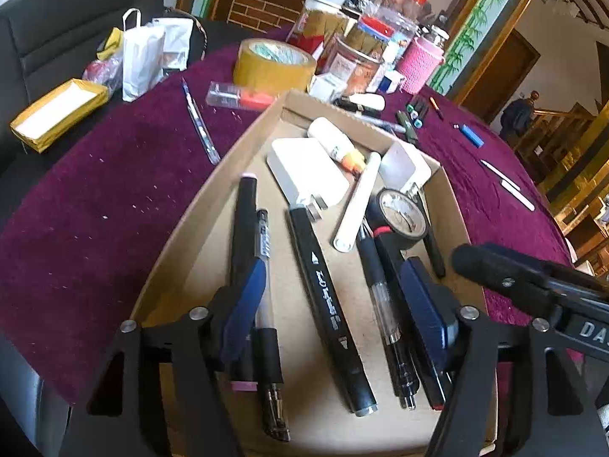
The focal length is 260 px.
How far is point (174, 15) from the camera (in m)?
0.886
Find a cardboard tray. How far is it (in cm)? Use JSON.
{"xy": [191, 266], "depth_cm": 13.4}
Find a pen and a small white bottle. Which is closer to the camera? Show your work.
Pen: at (266, 347), depth ~ 11.4 cm
Small white bottle: at (341, 150), depth ~ 25.5 cm
Comparison: 11.4 < 25.5
Closer to the camera: pen
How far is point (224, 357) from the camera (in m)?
0.063
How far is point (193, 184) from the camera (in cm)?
18.1
